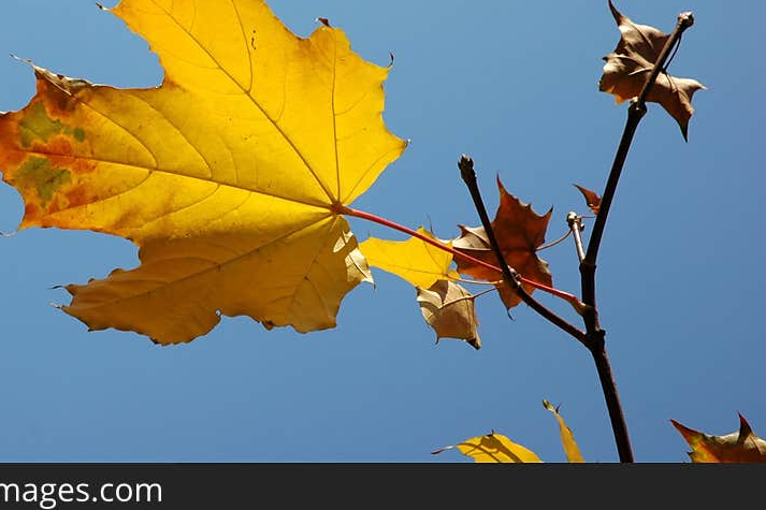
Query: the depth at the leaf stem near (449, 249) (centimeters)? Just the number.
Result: 40.6
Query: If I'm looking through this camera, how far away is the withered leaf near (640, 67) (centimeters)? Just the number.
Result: 39.4
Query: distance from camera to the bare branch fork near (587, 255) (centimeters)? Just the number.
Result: 37.1
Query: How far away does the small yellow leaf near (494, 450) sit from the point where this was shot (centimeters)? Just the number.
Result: 45.8
